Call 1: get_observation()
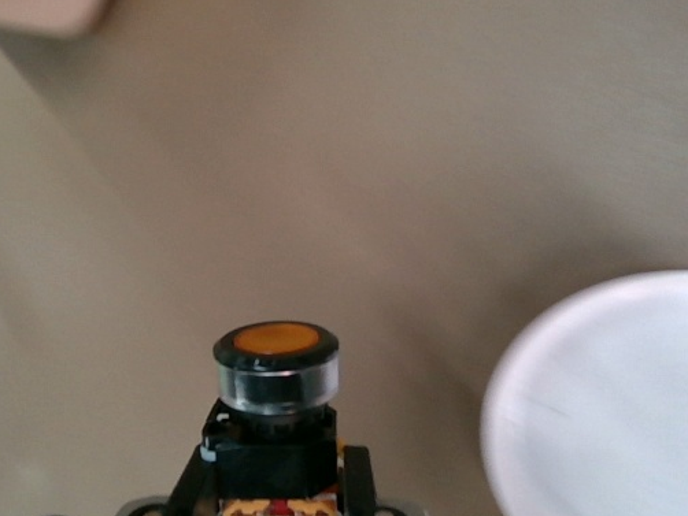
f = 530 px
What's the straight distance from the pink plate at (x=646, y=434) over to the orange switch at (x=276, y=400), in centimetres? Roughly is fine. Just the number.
21
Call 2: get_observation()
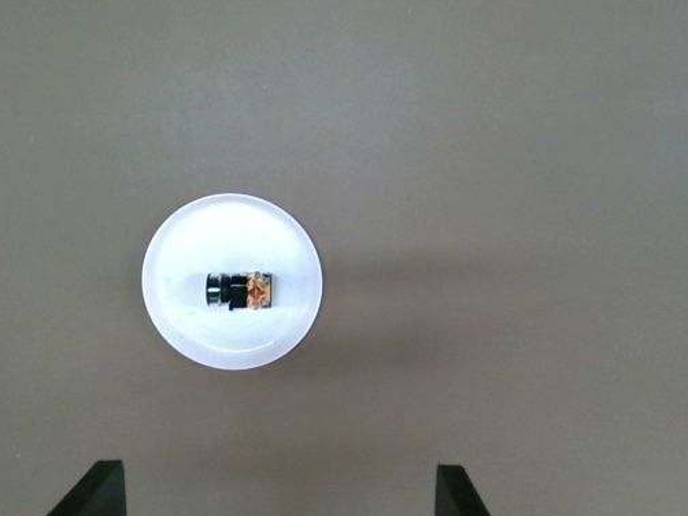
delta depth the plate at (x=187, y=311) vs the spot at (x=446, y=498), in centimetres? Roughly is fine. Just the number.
42
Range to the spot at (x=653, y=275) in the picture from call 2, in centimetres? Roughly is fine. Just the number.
59
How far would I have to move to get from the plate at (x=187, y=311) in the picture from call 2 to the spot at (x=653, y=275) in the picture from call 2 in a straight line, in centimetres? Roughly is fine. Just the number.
50
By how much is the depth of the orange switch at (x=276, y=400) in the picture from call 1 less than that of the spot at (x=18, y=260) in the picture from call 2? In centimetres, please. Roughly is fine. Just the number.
40
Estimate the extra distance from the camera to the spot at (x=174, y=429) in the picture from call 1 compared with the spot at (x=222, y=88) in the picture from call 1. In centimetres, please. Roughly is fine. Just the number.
6
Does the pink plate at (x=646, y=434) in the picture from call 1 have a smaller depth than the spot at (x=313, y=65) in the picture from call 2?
yes
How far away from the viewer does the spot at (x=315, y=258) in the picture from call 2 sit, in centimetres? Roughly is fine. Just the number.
55
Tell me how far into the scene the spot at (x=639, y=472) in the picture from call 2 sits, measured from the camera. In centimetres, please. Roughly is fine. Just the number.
62
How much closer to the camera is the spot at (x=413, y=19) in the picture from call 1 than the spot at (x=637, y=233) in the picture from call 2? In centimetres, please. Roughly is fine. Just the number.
28
